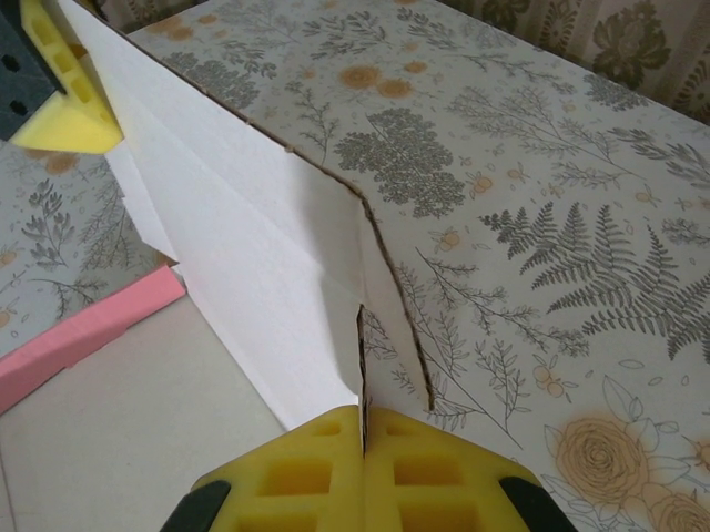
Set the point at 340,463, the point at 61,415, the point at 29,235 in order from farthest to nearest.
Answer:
the point at 29,235 > the point at 61,415 > the point at 340,463

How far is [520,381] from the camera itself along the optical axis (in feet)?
0.788

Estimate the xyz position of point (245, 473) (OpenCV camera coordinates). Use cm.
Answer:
(-1.7, 3.2, 6.5)

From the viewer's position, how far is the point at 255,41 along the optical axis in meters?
0.477

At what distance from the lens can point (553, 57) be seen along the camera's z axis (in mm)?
409

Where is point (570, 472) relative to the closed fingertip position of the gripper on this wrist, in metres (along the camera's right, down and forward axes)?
(0.104, 0.067, 0.119)

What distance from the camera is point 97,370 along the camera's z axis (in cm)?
26.4

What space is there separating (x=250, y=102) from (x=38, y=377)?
286 millimetres

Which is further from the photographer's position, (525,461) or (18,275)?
(18,275)

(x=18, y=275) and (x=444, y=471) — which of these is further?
(x=18, y=275)

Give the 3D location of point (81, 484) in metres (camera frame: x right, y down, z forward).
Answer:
(-0.148, 0.117, 0.228)

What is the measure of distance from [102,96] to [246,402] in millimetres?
168

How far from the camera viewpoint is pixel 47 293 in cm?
30.7

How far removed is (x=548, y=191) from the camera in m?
0.316

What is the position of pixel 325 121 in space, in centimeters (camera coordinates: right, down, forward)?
(-2.9, -12.9, 38.6)

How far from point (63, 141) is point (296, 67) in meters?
0.301

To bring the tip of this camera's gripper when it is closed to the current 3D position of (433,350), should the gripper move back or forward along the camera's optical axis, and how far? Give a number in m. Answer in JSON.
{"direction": "forward", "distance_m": 0.162}

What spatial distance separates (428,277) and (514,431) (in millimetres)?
105

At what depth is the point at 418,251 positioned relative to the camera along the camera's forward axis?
297 millimetres

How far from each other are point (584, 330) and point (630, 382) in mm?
36

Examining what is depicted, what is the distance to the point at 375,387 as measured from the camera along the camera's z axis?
246 mm

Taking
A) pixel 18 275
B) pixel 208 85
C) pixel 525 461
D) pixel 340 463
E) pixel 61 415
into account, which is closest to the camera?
pixel 340 463

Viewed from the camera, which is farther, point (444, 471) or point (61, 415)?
point (61, 415)

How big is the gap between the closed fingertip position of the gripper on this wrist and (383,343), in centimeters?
16.9

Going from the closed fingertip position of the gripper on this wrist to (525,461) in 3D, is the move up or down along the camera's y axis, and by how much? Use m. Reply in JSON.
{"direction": "down", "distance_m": 0.064}

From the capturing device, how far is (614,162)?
326 millimetres

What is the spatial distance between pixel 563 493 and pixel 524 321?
9.3cm
